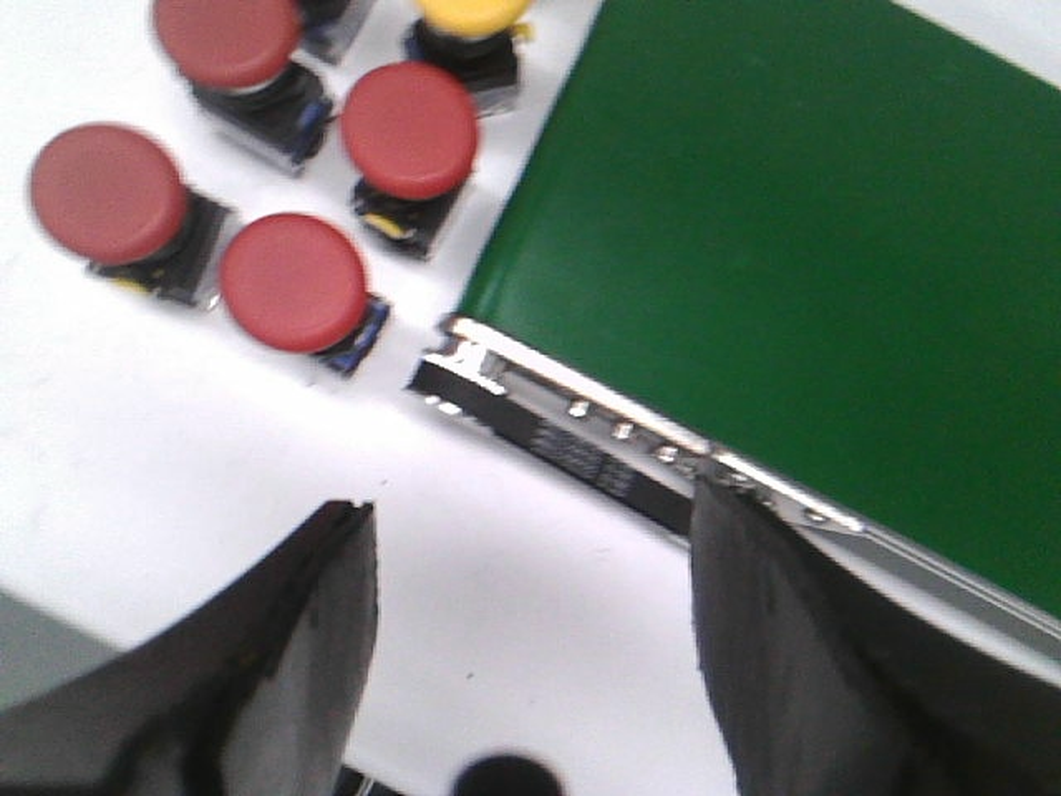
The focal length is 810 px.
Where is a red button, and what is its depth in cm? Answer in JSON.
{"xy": [410, 131], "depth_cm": 22.0}
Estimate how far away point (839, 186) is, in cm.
24.0
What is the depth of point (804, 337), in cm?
23.3
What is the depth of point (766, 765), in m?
0.091
